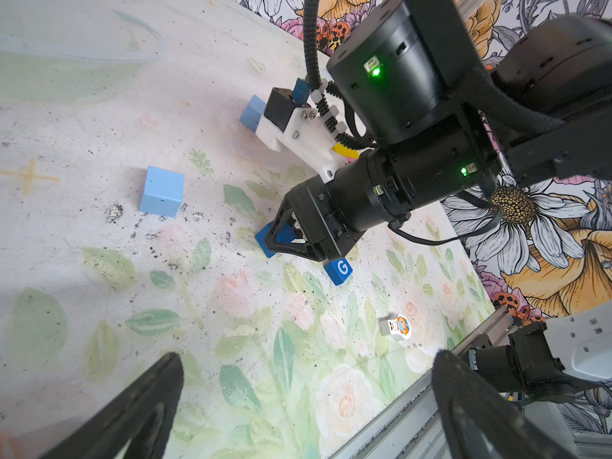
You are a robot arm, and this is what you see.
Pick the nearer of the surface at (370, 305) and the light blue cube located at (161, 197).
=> light blue cube located at (161, 197)
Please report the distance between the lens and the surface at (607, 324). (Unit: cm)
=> 31
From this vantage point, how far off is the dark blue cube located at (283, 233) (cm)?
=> 29
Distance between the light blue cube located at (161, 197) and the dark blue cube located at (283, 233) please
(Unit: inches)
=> 5
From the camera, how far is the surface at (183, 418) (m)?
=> 0.20
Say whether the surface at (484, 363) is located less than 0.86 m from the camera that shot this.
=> Yep.
